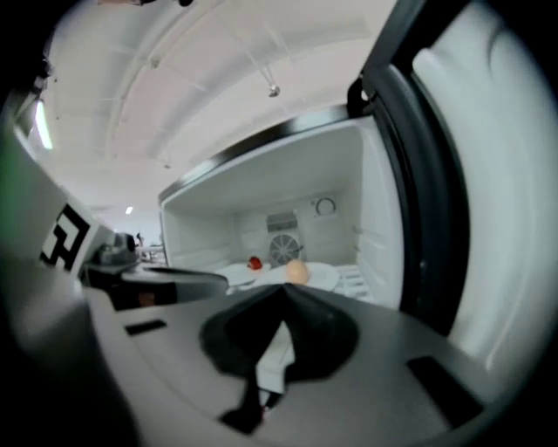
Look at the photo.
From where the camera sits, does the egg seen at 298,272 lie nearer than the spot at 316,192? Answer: Yes
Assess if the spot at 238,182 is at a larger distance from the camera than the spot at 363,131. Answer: Yes
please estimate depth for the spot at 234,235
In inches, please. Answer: 15.9
